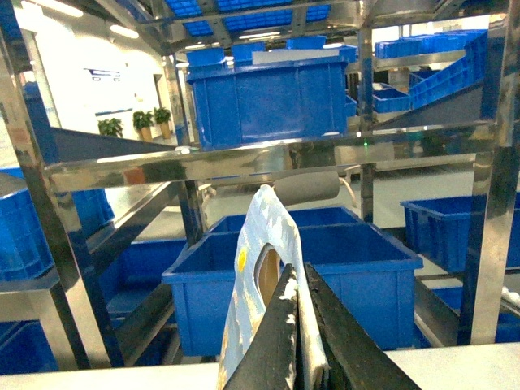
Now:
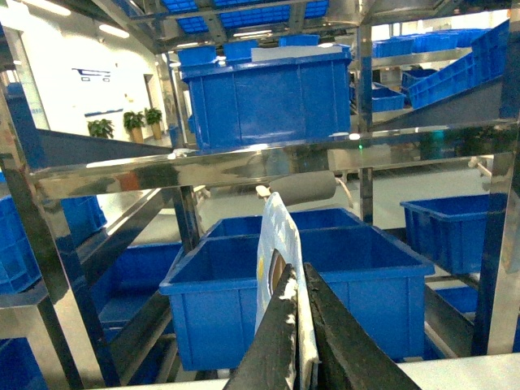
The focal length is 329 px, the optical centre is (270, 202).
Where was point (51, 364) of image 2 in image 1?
[61, 345]
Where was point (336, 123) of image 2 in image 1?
[332, 123]
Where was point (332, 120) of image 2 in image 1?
[328, 120]
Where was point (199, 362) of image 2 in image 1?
[199, 348]
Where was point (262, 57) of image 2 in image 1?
[263, 60]
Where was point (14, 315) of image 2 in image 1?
[28, 299]
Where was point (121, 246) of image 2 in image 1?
[128, 239]
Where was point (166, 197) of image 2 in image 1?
[171, 193]
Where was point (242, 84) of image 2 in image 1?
[243, 85]
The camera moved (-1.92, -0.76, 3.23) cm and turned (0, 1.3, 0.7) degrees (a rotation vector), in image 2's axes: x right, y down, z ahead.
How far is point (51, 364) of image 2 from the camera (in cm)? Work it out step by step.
Match in image 1: (61, 345)
Lens distortion: small
With the camera's turn undone = (61, 345) rotated by (0, -1.3, -0.7) degrees = (52, 350)
Disparity in y = 350 − 364 = -14 px
Pixels from centre = 350 − 202 = 148 px
Depth = (focal length × move down − pixels from centre × move ahead) ÷ disparity = (329 × (-0.76) − 148 × 3.23) ÷ (-14) = (-250.04 − 478.04) ÷ (-14) = -728.08 ÷ (-14) = 52.0 cm
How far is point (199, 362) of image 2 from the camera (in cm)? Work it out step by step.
Match in image 1: (199, 348)
Lens distortion: small
With the camera's turn undone = (199, 348) rotated by (0, -1.3, -0.7) degrees = (193, 350)
Disparity in y = 350 − 362 = -12 px
Pixels from centre = 350 − 202 = 148 px
Depth = (focal length × move down − pixels from centre × move ahead) ÷ disparity = (329 × (-0.76) − 148 × 3.23) ÷ (-12) = (-250.04 − 478.04) ÷ (-12) = -728.08 ÷ (-12) = 60.7 cm
